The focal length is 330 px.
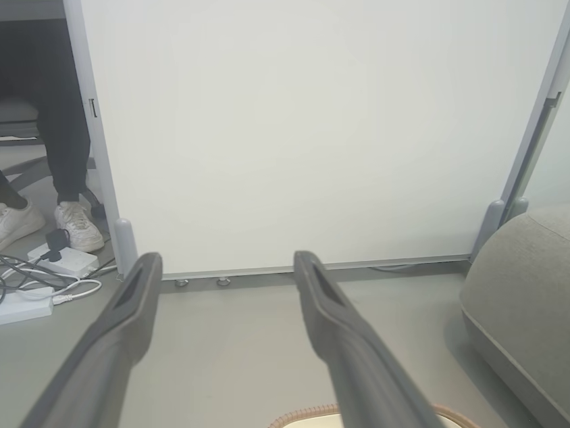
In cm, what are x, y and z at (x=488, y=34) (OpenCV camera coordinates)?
(41.4, -36.6, 74.9)

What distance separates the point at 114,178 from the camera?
686 mm

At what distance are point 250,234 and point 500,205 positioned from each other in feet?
2.19

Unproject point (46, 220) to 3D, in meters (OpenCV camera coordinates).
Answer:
(-0.956, 0.022, 1.196)

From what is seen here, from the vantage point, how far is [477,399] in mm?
668

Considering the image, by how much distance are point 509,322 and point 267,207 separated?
51.4cm

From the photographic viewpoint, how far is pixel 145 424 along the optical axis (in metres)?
0.54

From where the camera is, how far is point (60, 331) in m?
0.71

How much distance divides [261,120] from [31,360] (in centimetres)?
73.4

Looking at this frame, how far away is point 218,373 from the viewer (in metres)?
0.66

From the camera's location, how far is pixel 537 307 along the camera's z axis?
1.854 ft

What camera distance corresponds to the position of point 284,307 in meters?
0.86

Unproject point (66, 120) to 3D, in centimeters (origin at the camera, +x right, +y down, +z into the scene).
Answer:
(-68.6, -30.1, 96.4)

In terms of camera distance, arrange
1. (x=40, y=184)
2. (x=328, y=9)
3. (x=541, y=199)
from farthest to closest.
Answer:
(x=40, y=184) > (x=541, y=199) > (x=328, y=9)

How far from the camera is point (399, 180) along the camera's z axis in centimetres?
85.7

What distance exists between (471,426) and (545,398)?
19.0 centimetres

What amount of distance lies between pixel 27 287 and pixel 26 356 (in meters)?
0.27

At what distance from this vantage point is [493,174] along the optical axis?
91.2 cm

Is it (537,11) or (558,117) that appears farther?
(558,117)

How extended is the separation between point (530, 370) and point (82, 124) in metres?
1.25

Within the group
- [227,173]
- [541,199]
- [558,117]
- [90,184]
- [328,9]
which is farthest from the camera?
[90,184]

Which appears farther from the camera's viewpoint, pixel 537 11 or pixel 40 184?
pixel 40 184
